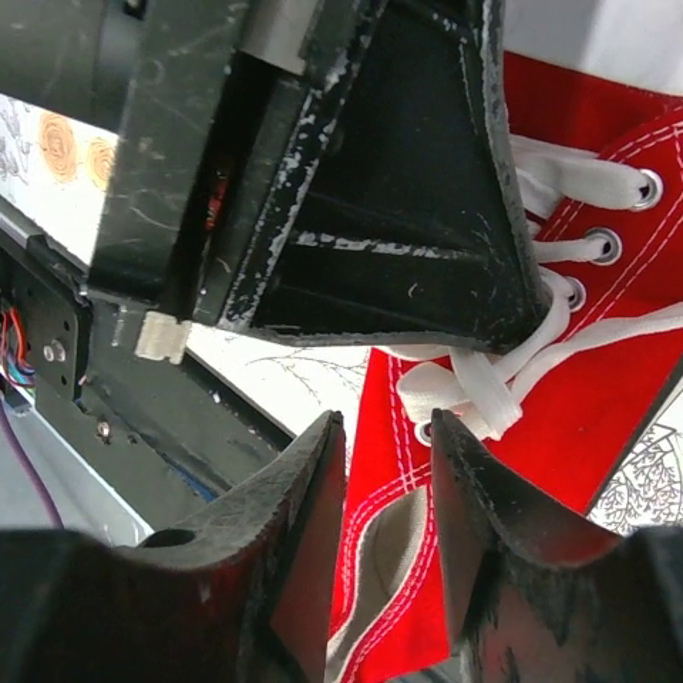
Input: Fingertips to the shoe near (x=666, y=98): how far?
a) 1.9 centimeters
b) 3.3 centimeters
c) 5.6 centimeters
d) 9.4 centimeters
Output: d
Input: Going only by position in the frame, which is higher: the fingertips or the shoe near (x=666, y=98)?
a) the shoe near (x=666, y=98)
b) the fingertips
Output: a
